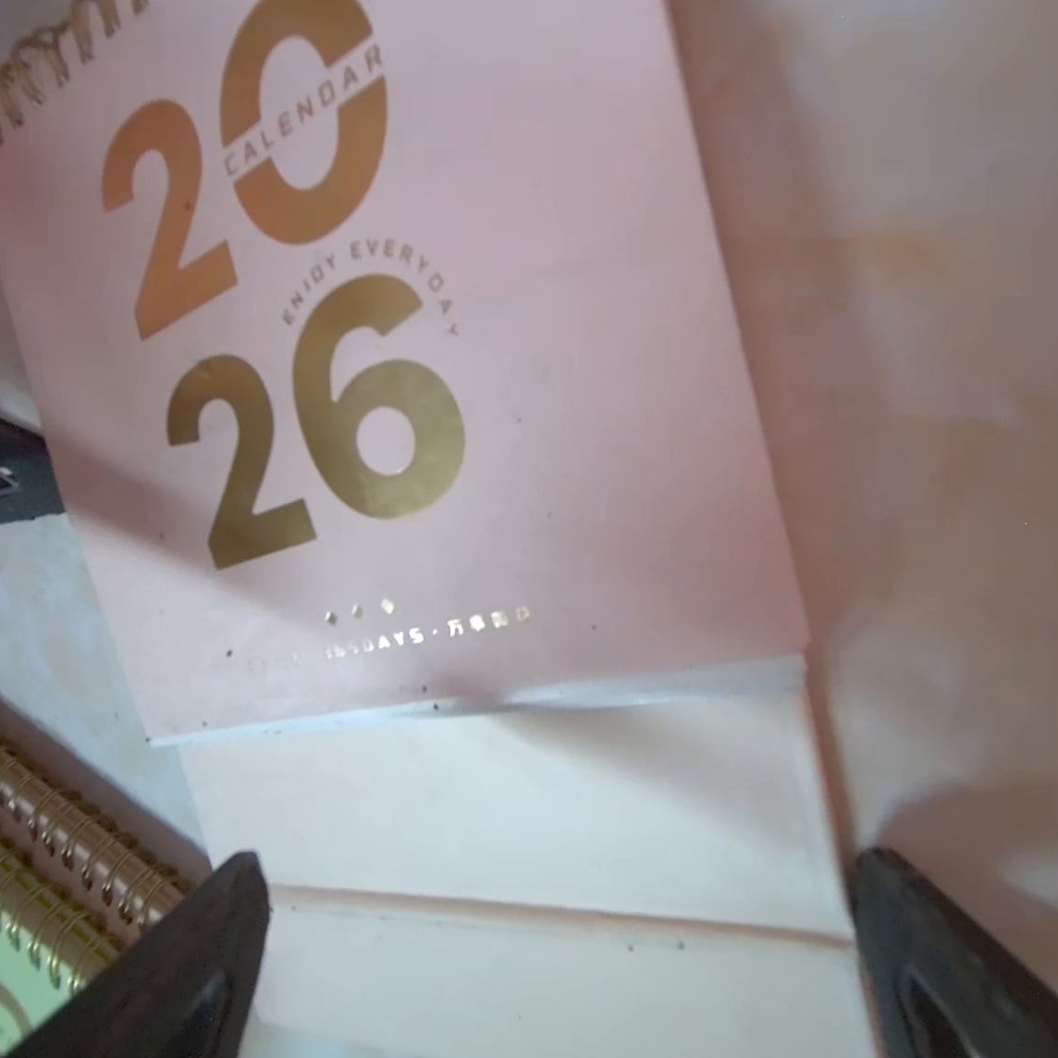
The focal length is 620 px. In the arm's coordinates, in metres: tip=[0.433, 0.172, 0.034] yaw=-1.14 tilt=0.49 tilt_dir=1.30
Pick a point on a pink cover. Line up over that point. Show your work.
Pink cover: at (603, 529)
Going straight down, the gripper lands at: (598, 823)
Gap right in the picture ≈ 0.003 m
Gap up in the picture ≈ 0.052 m
Picture right, in the arm's axes = (cos(yaw), sin(yaw)) = (cos(-1.14), sin(-1.14)) = (0.418, -0.909)
Picture up, in the arm's axes = (-sin(yaw), cos(yaw)) = (0.909, 0.418)
Move = gap right * picture right + gap up * picture up = 0.003 * (0.418, -0.909) + 0.052 * (0.909, 0.418) = (0.049, 0.019) m
New position = tip + move = (0.433, 0.172) + (0.049, 0.019) = (0.482, 0.191) m
Distance to move = sqrt(0.049^2 + 0.019^2) = 0.053 m
Lined up before moving (within 0.02 m)? 0.053 >= 0.02, so no
